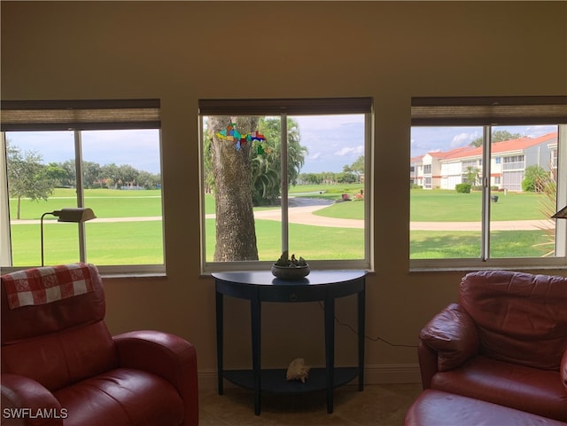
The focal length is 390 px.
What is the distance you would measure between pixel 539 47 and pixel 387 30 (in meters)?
1.07

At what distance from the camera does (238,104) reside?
2729 mm

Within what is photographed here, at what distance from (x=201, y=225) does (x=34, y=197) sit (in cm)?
126

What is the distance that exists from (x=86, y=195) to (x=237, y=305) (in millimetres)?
1392

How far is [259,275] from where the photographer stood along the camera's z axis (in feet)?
8.46

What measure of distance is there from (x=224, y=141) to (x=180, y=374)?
1612 millimetres

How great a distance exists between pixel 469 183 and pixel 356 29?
1393 millimetres

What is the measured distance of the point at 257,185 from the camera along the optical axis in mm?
2910

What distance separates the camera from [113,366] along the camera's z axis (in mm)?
2129

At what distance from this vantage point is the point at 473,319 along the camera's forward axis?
228cm

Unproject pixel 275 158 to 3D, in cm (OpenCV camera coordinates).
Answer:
(-6, -40, 290)

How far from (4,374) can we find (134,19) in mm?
2260

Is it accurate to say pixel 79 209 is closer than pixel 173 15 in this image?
Yes

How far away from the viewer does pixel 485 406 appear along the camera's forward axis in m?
1.66

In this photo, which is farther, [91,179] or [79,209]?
[91,179]

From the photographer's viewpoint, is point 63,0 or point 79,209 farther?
point 63,0

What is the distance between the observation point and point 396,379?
279 centimetres

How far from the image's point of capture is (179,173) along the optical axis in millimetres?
2725

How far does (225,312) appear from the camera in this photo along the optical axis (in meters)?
2.79

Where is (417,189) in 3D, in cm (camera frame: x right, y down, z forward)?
(100, -17, 290)

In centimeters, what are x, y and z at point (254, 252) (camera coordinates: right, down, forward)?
(-22, 30, 294)
